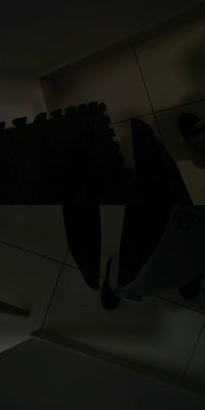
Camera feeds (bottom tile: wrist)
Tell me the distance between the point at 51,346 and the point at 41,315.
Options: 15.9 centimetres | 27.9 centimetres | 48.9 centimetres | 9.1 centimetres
15.9 centimetres
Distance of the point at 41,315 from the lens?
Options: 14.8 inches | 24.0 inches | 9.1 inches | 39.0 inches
24.0 inches
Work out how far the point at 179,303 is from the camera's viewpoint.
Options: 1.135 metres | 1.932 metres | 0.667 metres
0.667 metres
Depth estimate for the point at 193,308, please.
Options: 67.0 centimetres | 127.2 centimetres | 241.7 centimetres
67.0 centimetres
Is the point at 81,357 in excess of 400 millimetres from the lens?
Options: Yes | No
Yes
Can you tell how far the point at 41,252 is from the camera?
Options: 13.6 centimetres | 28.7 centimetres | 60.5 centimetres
60.5 centimetres
